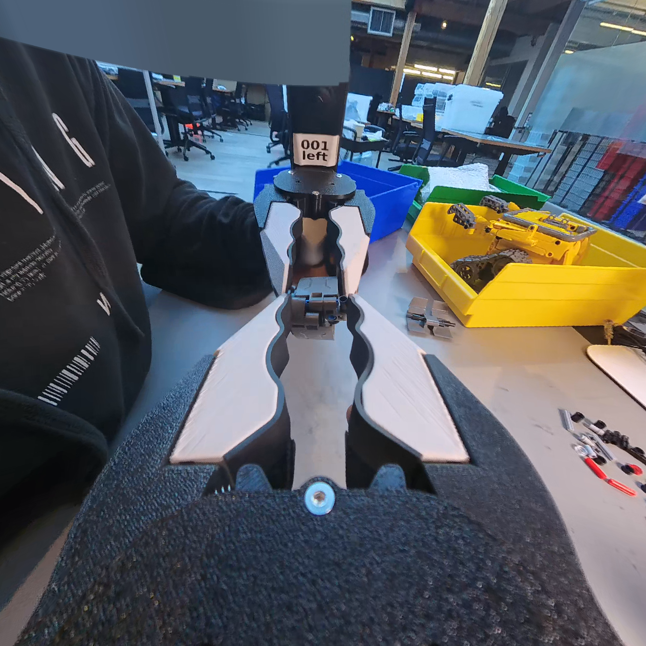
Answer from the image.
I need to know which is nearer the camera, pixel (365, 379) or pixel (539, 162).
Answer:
pixel (365, 379)
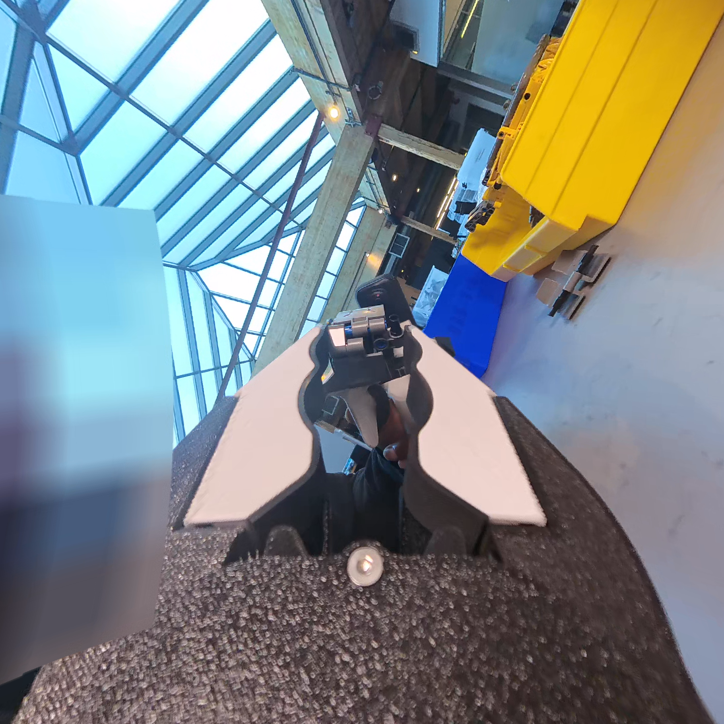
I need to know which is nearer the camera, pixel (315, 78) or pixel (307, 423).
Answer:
pixel (307, 423)
